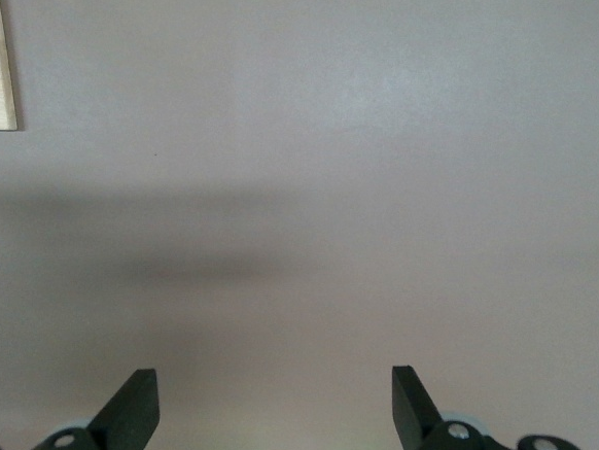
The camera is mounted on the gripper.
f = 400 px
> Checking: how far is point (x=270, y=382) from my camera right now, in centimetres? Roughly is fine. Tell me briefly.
Along the camera's viewing axis, point (x=270, y=382) is 62 cm out.
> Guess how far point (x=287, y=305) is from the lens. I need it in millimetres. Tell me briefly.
From where the picture was taken, point (x=287, y=305) is about 594 mm away.
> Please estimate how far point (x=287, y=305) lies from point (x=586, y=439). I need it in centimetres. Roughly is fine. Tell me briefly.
Between point (x=287, y=305) and point (x=586, y=439), the distance is 54 cm.
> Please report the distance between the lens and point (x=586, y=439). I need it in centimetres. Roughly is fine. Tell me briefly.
Relative to the camera, point (x=586, y=439) sits at a depth of 64 cm.
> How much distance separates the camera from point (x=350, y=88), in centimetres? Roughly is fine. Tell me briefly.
Point (x=350, y=88) lies at roughly 53 cm from the camera.
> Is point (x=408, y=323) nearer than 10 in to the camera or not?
No.
